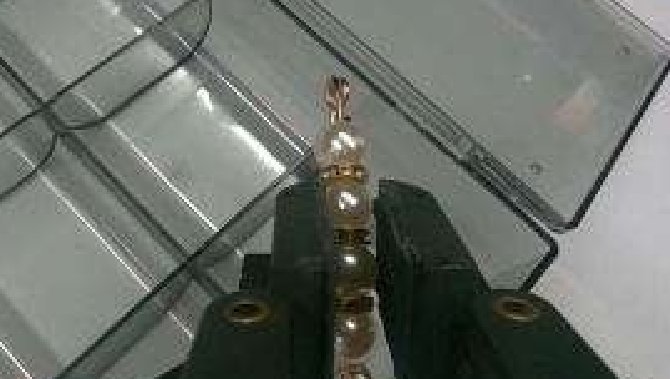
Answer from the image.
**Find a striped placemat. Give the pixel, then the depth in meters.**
no striped placemat in view

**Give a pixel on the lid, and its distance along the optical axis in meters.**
(471, 18), 0.204 metres

